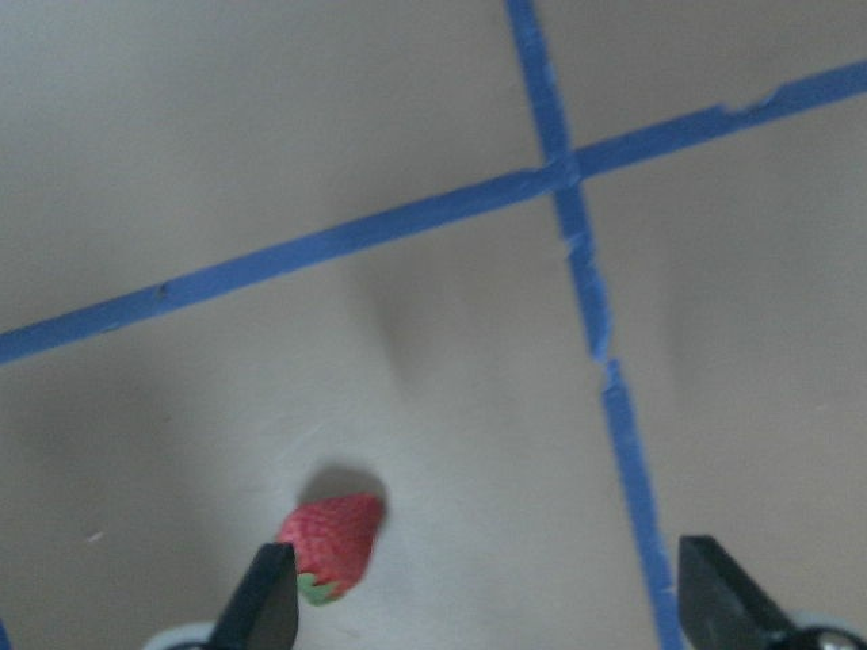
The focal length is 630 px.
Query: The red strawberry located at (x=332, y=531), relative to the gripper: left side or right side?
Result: Left for the red strawberry located at (x=332, y=531).
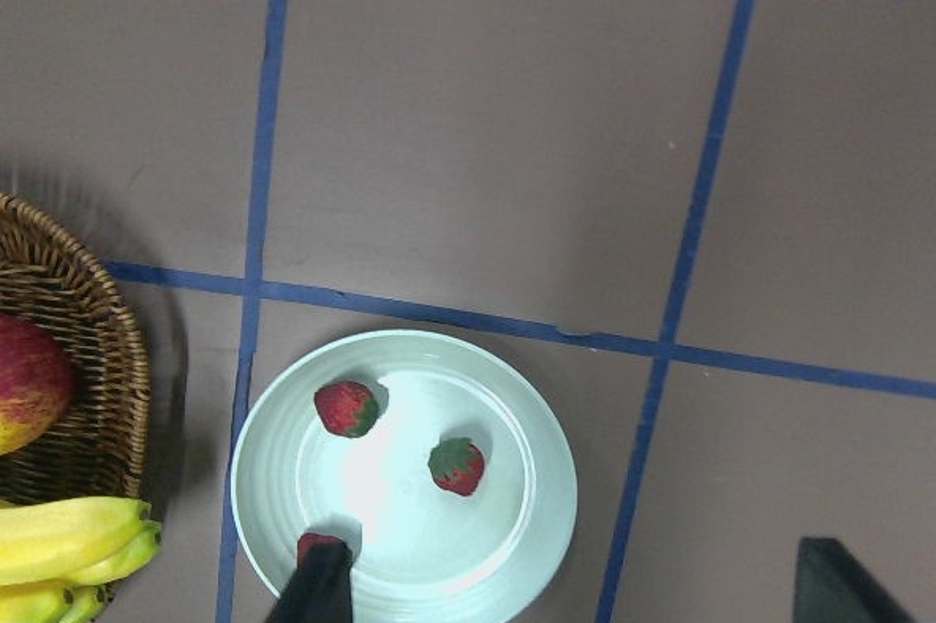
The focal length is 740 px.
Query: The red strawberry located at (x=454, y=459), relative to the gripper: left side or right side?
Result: Left for the red strawberry located at (x=454, y=459).
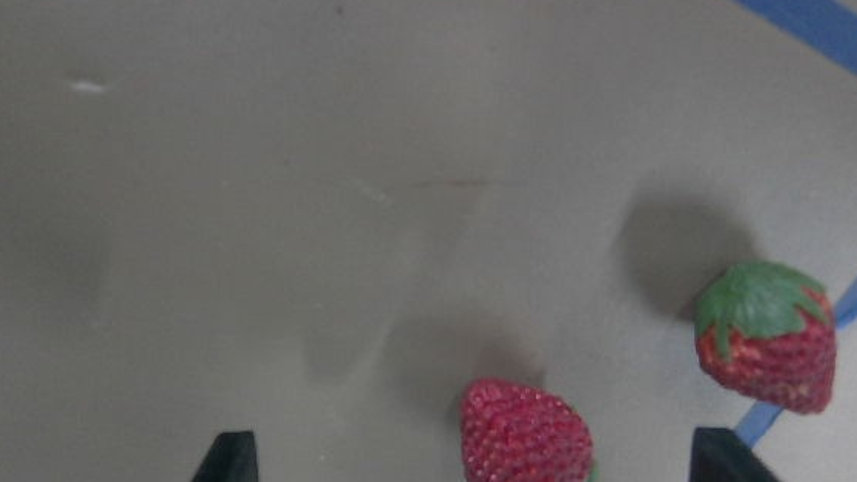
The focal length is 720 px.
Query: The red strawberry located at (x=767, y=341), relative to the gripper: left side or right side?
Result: Right for the red strawberry located at (x=767, y=341).
